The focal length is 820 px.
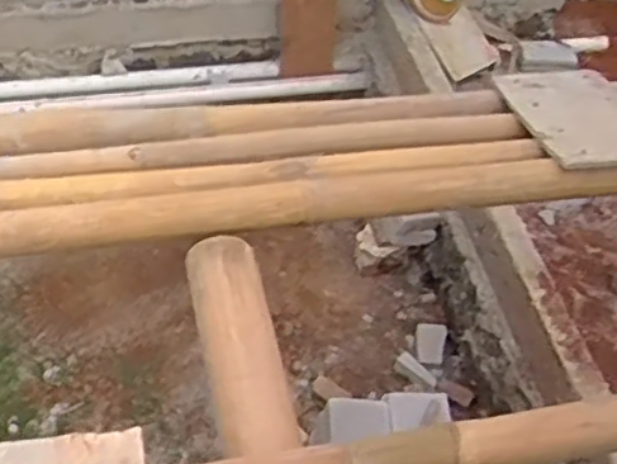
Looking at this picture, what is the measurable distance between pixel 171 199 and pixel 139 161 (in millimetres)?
152

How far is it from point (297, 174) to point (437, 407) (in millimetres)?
1949

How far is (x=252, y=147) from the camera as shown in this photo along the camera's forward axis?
108.3cm

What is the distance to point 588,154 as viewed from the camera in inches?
42.37

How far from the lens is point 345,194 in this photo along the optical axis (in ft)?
3.40

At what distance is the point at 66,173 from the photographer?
1.08 m

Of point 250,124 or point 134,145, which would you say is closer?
point 134,145

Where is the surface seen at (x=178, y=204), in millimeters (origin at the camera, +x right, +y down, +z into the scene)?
(-153, -32, 971)

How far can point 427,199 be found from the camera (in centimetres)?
105.3

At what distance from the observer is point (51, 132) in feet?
3.73

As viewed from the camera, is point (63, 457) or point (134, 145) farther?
point (134, 145)

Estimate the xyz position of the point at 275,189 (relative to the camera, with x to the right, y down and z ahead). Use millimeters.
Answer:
(-40, -52, 1001)

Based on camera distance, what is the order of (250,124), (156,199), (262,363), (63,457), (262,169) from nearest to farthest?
(63,457), (262,363), (156,199), (262,169), (250,124)

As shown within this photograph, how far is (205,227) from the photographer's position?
1.00 meters

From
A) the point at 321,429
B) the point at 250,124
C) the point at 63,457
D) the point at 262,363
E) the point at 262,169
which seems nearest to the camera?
the point at 63,457

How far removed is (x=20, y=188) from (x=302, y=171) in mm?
352

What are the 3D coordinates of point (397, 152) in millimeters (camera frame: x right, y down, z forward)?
(122, -109, 1127)

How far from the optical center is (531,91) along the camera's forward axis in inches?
49.16

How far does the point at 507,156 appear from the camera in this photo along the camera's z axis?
112.2 cm

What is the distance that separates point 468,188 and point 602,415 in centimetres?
35.7

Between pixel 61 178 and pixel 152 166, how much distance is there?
0.12m

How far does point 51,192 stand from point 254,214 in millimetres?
253

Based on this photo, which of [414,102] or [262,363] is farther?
[414,102]
